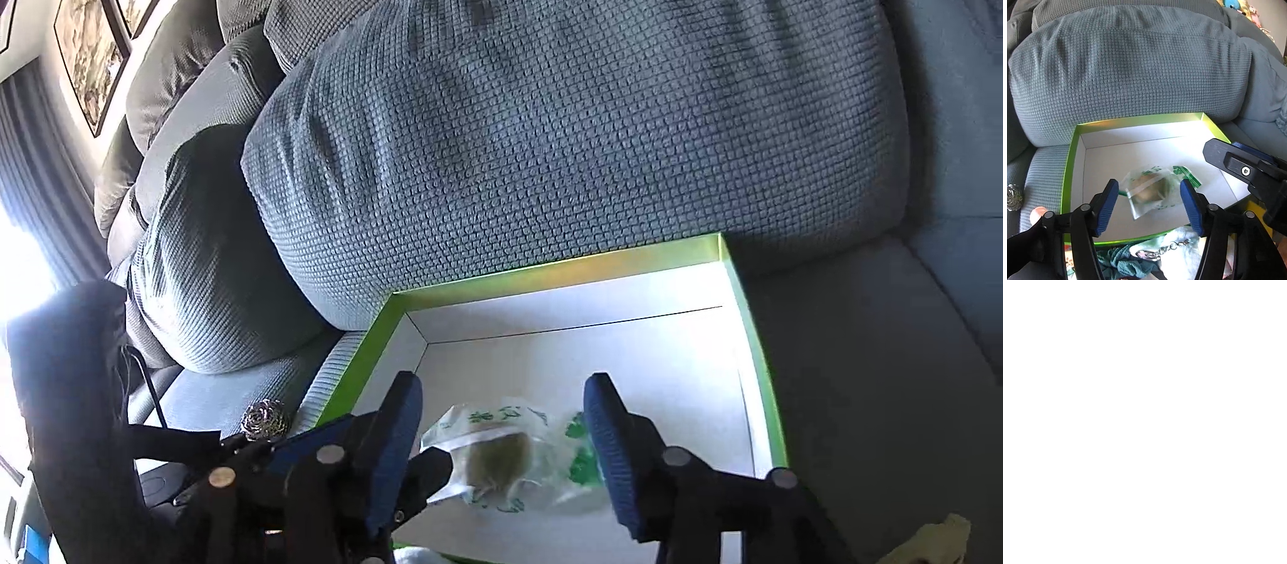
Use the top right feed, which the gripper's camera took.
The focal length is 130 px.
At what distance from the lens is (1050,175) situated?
0.708 feet

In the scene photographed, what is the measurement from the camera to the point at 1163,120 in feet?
0.885

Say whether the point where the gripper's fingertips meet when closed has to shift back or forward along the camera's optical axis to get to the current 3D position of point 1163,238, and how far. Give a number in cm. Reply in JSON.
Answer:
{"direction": "back", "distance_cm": 2.9}

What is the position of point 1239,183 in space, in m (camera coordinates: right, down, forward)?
(0.163, 0.075, 0.182)

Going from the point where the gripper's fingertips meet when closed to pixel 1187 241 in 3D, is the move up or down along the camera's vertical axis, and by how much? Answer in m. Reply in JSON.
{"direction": "down", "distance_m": 0.041}

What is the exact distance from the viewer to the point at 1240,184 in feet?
0.588

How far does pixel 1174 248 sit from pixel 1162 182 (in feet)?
0.311

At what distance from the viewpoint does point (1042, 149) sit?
27.0 centimetres

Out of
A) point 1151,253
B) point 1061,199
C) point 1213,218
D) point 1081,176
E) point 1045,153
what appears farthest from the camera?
point 1045,153

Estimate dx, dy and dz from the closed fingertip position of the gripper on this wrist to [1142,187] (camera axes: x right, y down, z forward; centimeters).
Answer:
(-0.9, 1.9, 3.1)

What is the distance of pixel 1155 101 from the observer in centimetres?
24.0

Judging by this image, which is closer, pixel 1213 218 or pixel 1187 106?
pixel 1213 218

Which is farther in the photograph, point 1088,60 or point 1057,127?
point 1057,127

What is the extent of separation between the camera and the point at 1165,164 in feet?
0.825

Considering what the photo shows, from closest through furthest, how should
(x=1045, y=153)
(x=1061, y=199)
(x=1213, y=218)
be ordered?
1. (x=1213, y=218)
2. (x=1061, y=199)
3. (x=1045, y=153)

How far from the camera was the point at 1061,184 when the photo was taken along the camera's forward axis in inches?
8.03

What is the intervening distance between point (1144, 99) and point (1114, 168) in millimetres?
137

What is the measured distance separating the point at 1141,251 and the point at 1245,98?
1.713ft

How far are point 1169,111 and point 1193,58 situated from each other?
12.5 centimetres

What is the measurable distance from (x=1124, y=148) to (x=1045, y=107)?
18.4cm

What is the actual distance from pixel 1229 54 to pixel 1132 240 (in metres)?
0.408

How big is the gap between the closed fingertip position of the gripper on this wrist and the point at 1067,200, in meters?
0.109

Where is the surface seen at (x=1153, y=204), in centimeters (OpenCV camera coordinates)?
(0.7, 7.7, 14.5)

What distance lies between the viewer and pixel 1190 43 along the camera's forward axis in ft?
0.702

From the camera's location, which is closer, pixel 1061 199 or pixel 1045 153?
pixel 1061 199

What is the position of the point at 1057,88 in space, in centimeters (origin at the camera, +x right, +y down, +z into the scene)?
(-15.3, -8.9, 17.6)

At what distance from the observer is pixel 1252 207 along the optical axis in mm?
144
